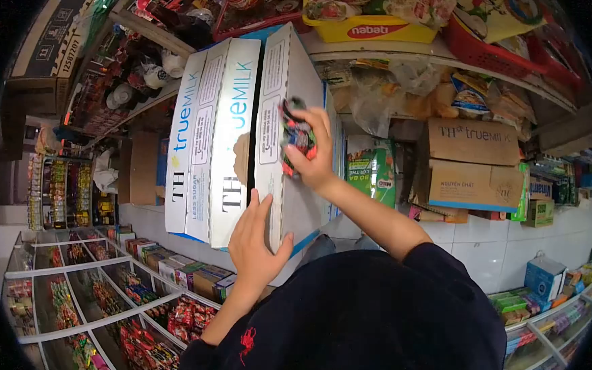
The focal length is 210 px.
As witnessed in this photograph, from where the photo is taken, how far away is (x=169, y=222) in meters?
0.352

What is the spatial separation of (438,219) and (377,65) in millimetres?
716

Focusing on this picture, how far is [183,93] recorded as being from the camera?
0.361m

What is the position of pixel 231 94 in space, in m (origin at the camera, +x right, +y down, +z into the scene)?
(-0.112, -0.157, 0.325)

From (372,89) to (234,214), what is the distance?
0.642m

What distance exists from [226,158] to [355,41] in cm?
36.5

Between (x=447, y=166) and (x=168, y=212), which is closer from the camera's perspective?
(x=168, y=212)

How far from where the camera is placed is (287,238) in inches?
10.92

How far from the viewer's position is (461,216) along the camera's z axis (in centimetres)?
70.3

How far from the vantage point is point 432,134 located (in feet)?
1.963

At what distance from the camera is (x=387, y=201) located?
3.144 ft

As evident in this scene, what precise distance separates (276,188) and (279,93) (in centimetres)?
14.3

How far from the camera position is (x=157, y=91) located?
628mm

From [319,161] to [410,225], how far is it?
180 millimetres

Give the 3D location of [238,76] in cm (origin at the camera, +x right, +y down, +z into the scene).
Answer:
(-10.4, -19.4, 32.6)

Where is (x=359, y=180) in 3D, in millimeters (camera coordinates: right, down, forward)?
(319, -23, 1012)

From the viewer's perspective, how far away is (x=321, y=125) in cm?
25.7

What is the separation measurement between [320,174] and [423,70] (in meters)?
0.638

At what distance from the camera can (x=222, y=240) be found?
316mm
